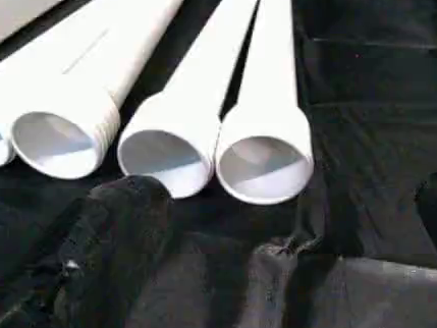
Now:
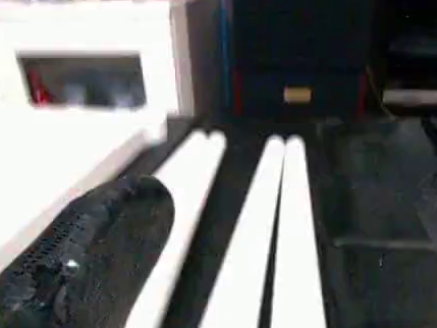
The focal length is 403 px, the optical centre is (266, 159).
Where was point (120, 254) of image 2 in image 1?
on the gripper
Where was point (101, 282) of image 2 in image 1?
on the gripper
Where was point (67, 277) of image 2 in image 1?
on the gripper
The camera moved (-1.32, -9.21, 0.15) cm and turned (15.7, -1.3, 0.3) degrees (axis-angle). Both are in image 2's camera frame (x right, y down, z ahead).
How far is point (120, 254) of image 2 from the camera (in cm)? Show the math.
In image 1: it moves with the camera, so can't triangulate
Depth ~ 8.0 cm
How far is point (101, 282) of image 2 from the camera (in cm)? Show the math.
In image 1: it moves with the camera, so can't triangulate
Depth ~ 7.3 cm
